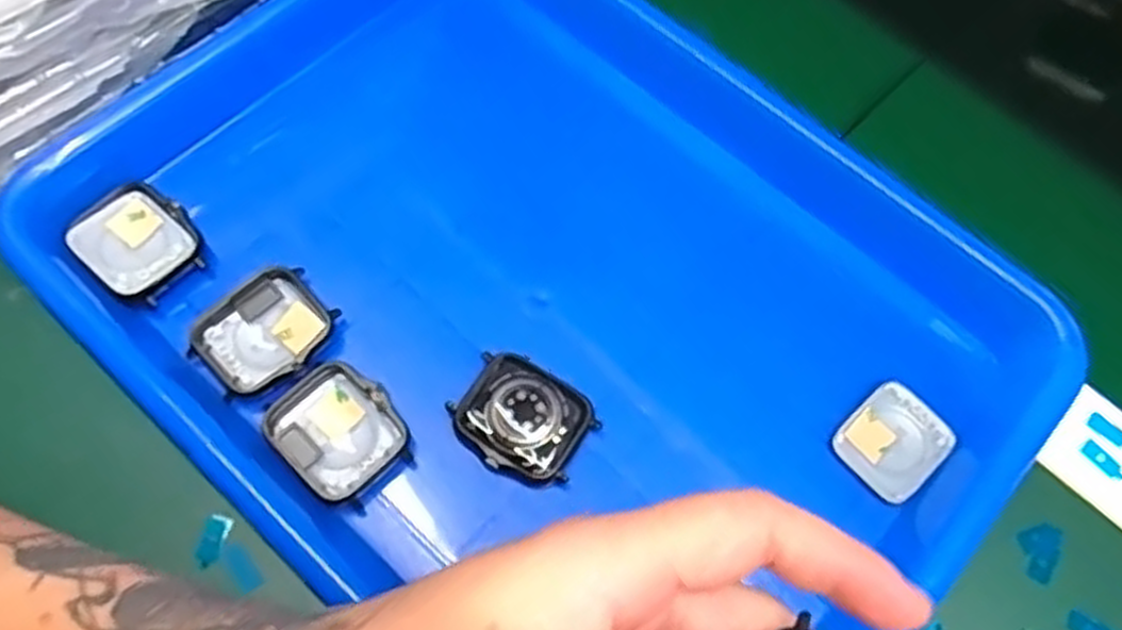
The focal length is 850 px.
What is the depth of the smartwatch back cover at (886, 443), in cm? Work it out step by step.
Edge pixels: (855, 409), (928, 479)
Real span ≈ 3.7 cm
Span in pixels = √((928 − 855)² + (479 − 409)²) = 101 px
Distance from the camera = focal length × real span / span in pixels = 850 × 3.7 / 101 = 31.1 cm
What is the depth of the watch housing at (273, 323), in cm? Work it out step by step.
Edge pixels: (202, 359), (304, 271)
Real span ≈ 4.9 cm
Span in pixels = √((304 − 202)² + (359 − 271)²) = 135 px
Distance from the camera = focal length × real span / span in pixels = 850 × 4.9 / 135 = 30.9 cm
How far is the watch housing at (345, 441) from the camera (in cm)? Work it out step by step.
Edge pixels: (294, 384), (374, 483)
Real span ≈ 4.4 cm
Span in pixels = √((374 − 294)² + (483 − 384)²) = 127 px
Distance from the camera = focal length × real span / span in pixels = 850 × 4.4 / 127 = 29.4 cm
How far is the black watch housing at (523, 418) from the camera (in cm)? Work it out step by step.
Edge pixels: (447, 403), (567, 480)
Real span ≈ 5.0 cm
Span in pixels = √((567 − 447)² + (480 − 403)²) = 143 px
Distance from the camera = focal length × real span / span in pixels = 850 × 5.0 / 143 = 29.7 cm
